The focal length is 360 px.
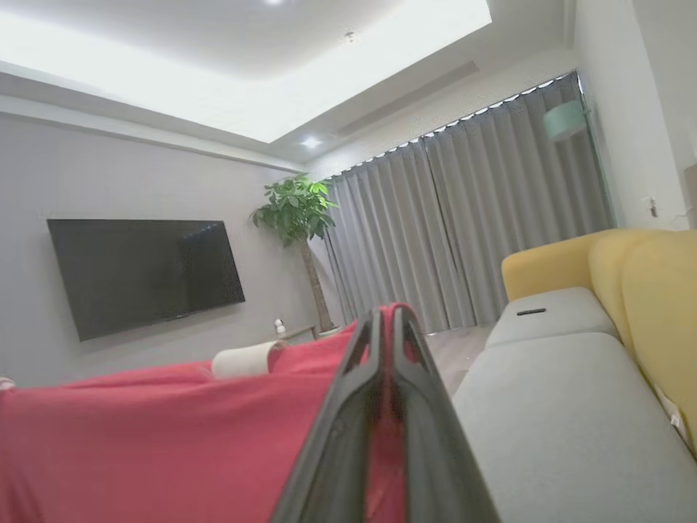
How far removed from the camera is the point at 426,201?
3.877 metres

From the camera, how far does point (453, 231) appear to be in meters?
3.745

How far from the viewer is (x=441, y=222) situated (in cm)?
380.0

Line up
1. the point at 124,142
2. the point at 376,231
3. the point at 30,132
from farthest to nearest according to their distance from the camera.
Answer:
the point at 376,231 > the point at 124,142 > the point at 30,132

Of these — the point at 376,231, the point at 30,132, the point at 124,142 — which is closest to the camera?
the point at 30,132

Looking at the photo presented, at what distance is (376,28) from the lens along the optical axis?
276.9 centimetres

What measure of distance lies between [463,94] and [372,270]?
6.833ft

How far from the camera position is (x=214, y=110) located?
10.983 feet

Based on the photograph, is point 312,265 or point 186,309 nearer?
point 186,309

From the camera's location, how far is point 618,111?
2.019m

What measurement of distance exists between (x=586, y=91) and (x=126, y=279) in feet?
12.623

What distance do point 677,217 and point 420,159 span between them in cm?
271.6

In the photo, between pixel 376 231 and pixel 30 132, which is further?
pixel 376 231

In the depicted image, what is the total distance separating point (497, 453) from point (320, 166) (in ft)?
13.791

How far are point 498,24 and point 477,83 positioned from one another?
0.788 meters

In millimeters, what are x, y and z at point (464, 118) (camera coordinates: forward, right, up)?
(3623, 1168, 1444)

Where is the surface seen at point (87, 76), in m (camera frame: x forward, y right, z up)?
(2.632, -1.760, 1.252)

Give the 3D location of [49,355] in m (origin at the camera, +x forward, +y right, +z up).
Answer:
(2.046, -1.643, -0.517)

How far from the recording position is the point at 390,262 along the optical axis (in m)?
4.146

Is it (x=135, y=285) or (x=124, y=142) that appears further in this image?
(x=124, y=142)

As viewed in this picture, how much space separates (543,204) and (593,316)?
6.734ft

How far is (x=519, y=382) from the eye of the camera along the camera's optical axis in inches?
39.42

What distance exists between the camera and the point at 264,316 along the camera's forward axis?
3.389 m
